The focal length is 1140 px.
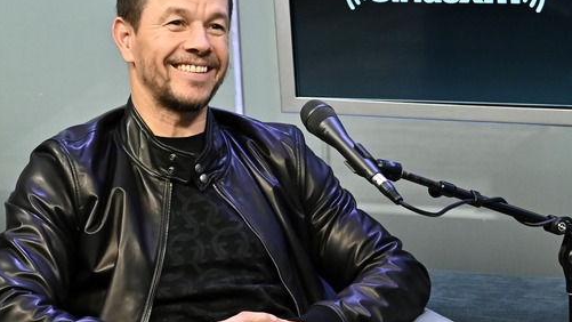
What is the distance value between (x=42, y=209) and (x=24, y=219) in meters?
0.04

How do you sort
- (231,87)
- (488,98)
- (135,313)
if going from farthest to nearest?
(231,87) → (488,98) → (135,313)

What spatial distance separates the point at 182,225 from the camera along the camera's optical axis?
2.33 meters

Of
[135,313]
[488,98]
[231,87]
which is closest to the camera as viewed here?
[135,313]

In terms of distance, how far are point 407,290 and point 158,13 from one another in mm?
773

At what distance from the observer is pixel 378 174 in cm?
181

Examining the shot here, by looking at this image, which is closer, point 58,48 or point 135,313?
point 135,313

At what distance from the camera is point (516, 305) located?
10.1 feet

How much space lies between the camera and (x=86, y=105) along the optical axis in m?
3.79

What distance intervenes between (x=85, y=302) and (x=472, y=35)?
1.32m

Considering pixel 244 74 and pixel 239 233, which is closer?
pixel 239 233

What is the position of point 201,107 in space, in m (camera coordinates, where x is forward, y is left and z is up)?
(2.39, 0.18, 0.11)

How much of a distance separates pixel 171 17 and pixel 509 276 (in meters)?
1.54

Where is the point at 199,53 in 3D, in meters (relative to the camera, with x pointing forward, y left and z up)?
(2.38, 0.18, 0.23)

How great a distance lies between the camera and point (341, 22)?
3.14 meters

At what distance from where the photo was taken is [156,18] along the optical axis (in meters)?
2.38

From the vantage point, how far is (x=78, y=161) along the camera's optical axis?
2.31 meters

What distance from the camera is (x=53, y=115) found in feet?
12.6

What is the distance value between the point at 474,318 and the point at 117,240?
1.11 m

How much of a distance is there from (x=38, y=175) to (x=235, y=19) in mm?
1557

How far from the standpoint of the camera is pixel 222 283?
2302 millimetres

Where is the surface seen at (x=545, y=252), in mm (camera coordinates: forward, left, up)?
(3639, -829, -294)

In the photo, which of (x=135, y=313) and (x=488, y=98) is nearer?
(x=135, y=313)
